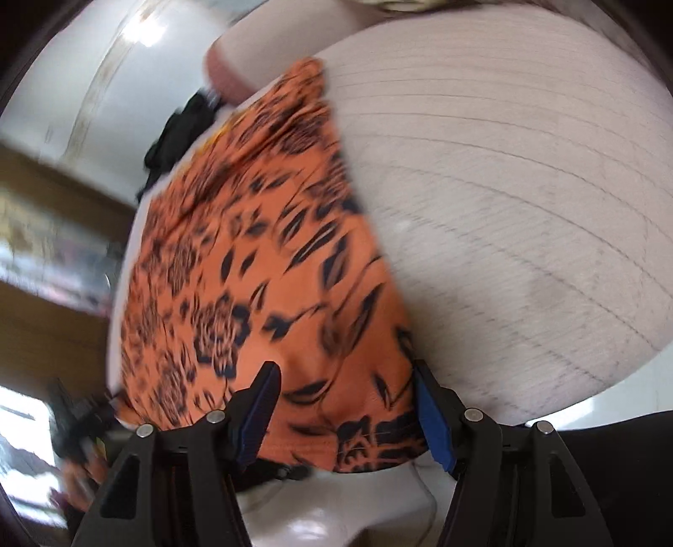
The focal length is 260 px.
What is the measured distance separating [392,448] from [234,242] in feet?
0.684

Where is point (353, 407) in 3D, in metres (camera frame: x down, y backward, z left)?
(0.057, -0.122, -0.006)

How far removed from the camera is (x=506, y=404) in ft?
0.292

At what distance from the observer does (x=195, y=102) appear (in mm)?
475

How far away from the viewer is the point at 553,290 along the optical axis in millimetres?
90

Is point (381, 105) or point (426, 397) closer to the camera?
point (426, 397)

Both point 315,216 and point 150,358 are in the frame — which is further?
point 150,358

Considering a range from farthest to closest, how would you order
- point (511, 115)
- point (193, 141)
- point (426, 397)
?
point (193, 141) → point (511, 115) → point (426, 397)

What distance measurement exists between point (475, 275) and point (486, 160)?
0.253 ft

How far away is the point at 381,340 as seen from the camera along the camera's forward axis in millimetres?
124

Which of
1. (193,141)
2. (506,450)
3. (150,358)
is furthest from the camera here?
(193,141)

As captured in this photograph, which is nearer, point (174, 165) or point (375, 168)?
point (375, 168)

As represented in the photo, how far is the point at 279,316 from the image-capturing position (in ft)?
0.538

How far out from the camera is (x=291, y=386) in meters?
0.145

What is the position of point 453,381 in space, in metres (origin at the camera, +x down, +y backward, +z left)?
(0.039, -0.105, -0.051)

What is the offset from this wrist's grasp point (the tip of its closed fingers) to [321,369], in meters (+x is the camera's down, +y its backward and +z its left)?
(0.004, -0.009, 0.012)

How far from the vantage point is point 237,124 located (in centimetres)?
32.5

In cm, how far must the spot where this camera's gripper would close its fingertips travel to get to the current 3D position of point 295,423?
5.0

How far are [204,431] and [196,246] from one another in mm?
262

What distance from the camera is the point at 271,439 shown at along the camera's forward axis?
145mm

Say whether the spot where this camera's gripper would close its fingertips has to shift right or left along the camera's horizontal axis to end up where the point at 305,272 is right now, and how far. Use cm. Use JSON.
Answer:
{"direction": "left", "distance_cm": 2.4}

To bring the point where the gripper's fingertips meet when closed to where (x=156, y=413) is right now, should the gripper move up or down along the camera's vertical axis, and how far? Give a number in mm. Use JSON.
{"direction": "down", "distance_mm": 116}

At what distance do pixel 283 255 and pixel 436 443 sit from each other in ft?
0.496

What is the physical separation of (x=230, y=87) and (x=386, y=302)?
2.343 feet

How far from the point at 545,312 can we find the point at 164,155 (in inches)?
32.23

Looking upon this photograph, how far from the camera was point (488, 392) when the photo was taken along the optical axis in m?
0.095

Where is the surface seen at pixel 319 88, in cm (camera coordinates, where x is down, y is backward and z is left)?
(-26.1, -24.8, 2.7)
